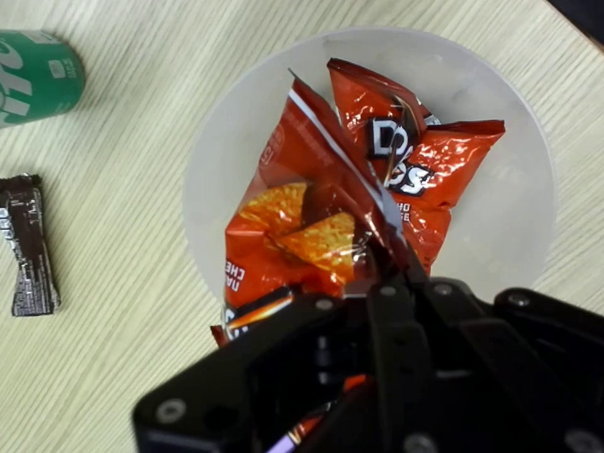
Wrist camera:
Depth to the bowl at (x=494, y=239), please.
Somewhere near 33.7 cm.
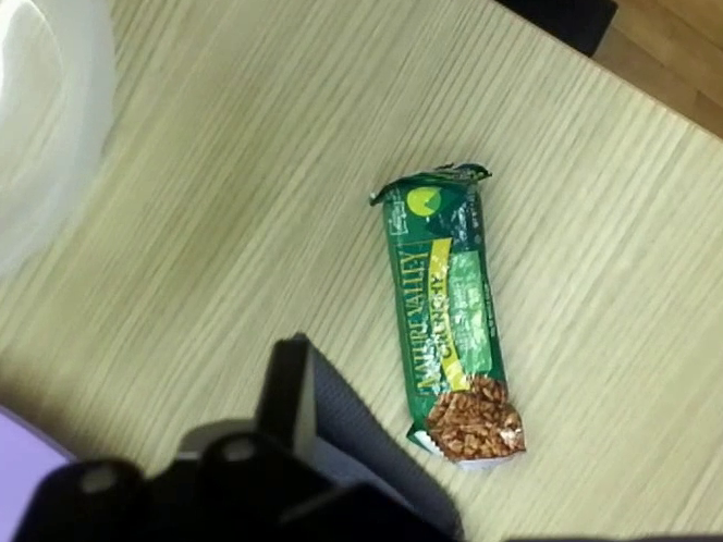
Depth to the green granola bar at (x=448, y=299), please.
Somewhere near 34.4 cm.
